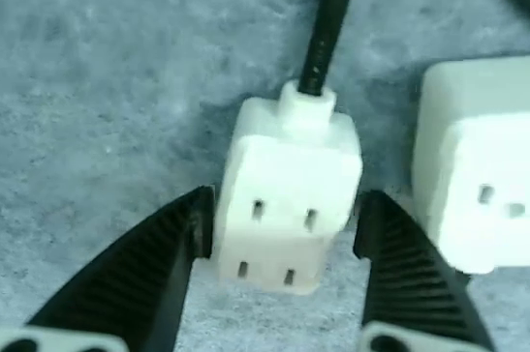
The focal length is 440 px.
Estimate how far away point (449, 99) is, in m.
0.10
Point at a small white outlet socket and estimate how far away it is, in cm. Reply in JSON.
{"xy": [287, 172], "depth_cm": 10.8}
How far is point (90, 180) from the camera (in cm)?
13.9
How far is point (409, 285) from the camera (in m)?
0.09
